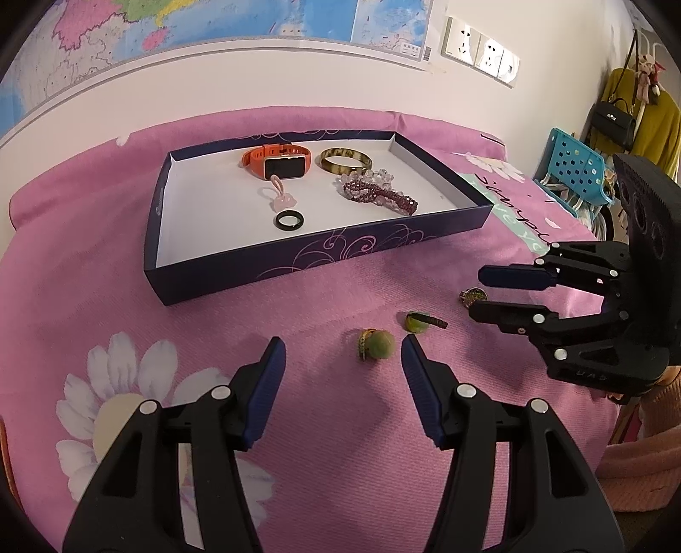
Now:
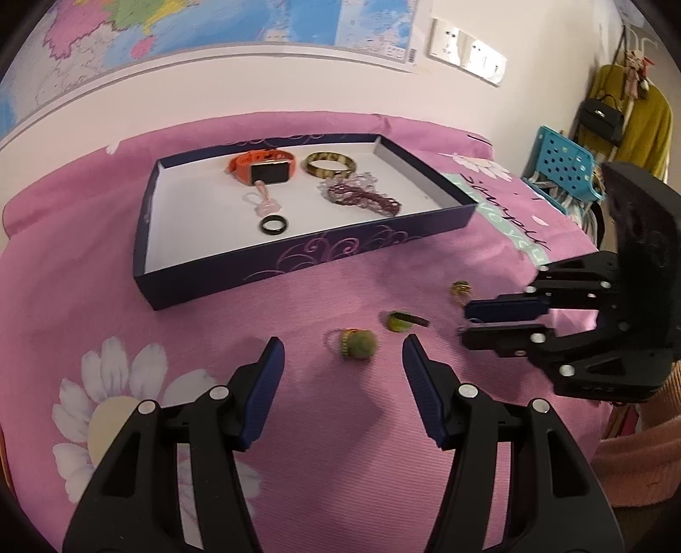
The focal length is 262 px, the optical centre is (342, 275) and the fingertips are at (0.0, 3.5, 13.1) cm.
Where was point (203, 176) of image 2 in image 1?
[216, 169]
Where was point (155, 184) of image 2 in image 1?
[167, 177]
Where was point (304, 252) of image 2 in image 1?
[321, 249]
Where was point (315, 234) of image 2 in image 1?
[332, 231]
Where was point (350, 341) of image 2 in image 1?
[367, 341]
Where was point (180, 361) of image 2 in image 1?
[192, 359]
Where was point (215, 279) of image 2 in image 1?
[229, 274]
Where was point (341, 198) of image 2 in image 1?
[358, 195]
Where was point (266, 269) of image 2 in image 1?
[282, 266]
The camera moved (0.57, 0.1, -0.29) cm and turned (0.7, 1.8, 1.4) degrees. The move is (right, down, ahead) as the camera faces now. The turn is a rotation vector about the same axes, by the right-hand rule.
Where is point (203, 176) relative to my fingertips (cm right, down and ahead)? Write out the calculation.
Match in image 1: (216, 169)
Lens distortion: too large to triangulate
Depth ≈ 24.4 cm
Right of the camera ≈ -15.3 cm
Down from the camera ≈ -10.8 cm
From the fingertips = (right, down, depth) - fingertips = (-15.3, -10.8, 24.4) - (0.0, 3.5, 13.1) = (-15.3, -14.3, 11.3) cm
If I closed now, would that point be between the fingertips? no
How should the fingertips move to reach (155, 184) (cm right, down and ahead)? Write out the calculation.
Match in image 1: (167, 177)
Lens distortion: too large to triangulate
Depth ≈ 19.9 cm
Right of the camera ≈ -18.5 cm
Down from the camera ≈ -8.9 cm
From the fingertips = (right, down, depth) - fingertips = (-18.5, -8.9, 19.9) - (0.0, 3.5, 13.1) = (-18.5, -12.4, 6.8) cm
If I closed now, would that point be between the fingertips? no
